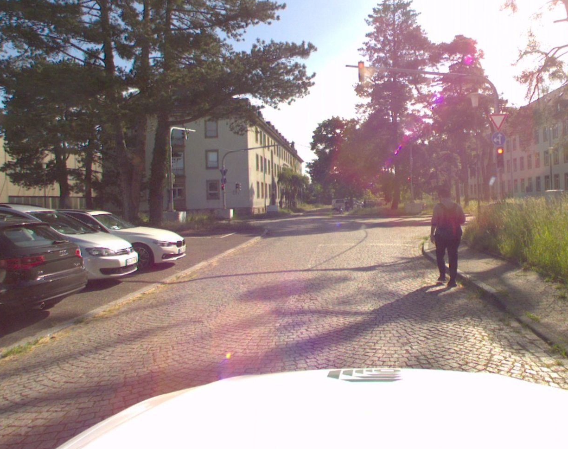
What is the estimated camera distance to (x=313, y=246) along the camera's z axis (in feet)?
50.1

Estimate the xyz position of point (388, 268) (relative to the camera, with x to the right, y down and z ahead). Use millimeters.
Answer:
(2389, 974, 9934)

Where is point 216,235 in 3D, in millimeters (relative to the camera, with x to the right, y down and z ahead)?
(-3040, 494, 22276)

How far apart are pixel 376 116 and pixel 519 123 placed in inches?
965

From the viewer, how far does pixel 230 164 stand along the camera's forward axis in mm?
53139

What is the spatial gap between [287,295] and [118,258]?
381 centimetres

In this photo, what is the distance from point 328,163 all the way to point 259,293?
50.9 meters

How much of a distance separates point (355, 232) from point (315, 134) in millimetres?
41559

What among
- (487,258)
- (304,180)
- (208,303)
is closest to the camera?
(208,303)

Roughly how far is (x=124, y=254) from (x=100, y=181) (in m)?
41.4

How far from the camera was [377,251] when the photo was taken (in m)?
13.2

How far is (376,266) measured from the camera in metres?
10.2

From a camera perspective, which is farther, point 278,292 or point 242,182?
point 242,182

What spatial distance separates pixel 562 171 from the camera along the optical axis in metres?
54.2

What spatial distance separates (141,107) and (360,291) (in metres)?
15.6

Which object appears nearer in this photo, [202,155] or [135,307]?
[135,307]

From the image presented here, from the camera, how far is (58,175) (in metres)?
45.3

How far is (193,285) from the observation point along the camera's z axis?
933cm

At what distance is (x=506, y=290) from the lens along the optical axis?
20.9ft

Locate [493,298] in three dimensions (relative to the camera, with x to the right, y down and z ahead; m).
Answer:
(3.14, 1.10, 6.39)

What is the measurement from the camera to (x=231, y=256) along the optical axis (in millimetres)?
14621

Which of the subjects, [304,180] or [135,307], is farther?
[304,180]

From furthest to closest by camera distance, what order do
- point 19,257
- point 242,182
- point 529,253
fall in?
point 242,182 → point 529,253 → point 19,257
